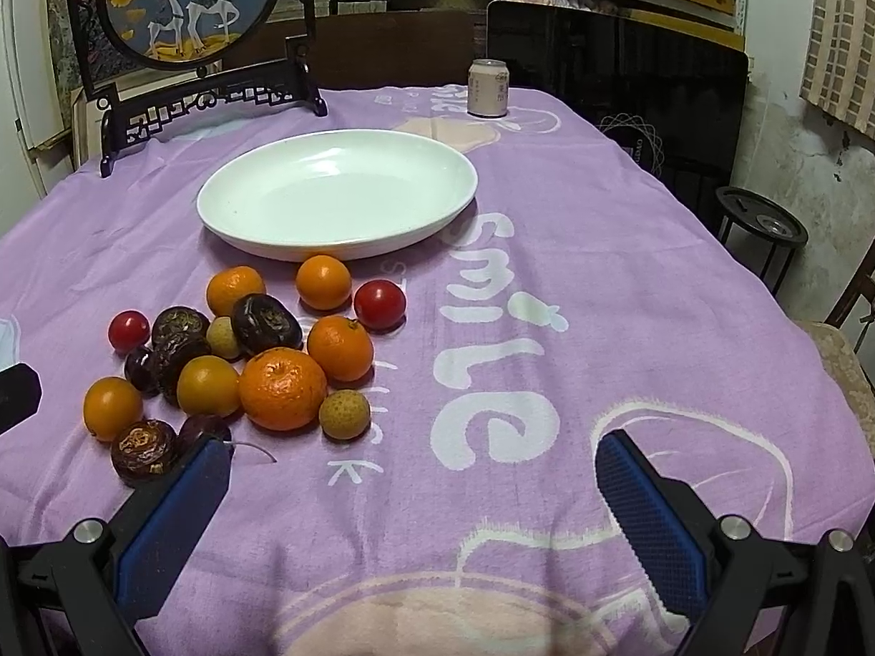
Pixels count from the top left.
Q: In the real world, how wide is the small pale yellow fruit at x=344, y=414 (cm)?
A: I'd estimate 2.6 cm.
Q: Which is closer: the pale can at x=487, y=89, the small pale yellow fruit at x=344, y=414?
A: The small pale yellow fruit, I think.
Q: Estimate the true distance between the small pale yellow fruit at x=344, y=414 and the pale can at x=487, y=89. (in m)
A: Best guess: 0.581 m.
